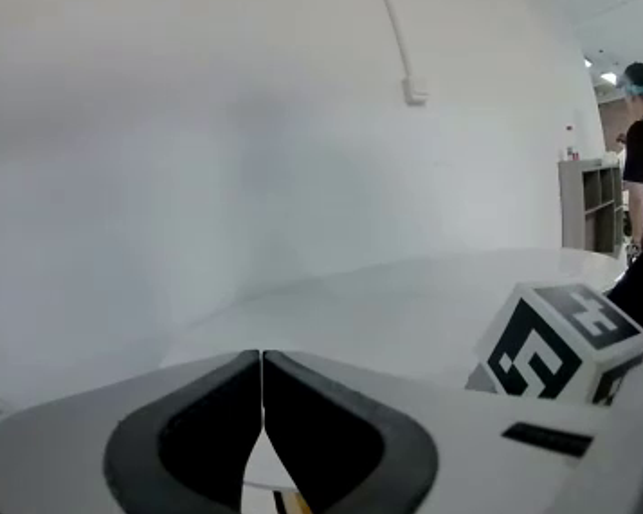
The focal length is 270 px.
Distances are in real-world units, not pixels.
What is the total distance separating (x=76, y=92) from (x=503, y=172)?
4.876 ft

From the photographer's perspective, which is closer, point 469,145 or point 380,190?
point 380,190

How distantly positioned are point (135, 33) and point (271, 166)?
560mm

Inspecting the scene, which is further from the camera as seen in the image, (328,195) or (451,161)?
(451,161)

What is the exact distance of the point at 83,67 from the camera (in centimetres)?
45.2

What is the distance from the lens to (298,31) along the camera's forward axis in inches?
25.19

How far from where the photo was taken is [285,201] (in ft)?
2.359

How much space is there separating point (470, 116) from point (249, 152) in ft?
2.693

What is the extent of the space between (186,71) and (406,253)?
0.846 m

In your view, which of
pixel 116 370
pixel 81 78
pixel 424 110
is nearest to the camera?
pixel 81 78

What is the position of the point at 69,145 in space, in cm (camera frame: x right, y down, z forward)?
(-66.1, -28.4, 48.9)

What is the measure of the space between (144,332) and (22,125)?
71.1 centimetres

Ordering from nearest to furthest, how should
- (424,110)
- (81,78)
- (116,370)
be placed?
(81,78)
(116,370)
(424,110)

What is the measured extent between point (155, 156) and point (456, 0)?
4.289ft

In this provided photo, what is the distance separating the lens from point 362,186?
31.02 inches

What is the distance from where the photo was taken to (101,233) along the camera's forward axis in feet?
1.865

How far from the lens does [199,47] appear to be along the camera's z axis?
1.829 feet

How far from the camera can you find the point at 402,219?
852 mm

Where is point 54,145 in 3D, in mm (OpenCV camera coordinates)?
(-706, -285, 472)

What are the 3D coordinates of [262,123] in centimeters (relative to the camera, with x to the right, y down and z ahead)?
(-15.1, -35.7, 65.9)

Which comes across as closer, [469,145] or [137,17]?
[137,17]

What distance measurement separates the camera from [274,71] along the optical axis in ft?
2.106

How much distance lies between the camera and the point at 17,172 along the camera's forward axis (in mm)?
441
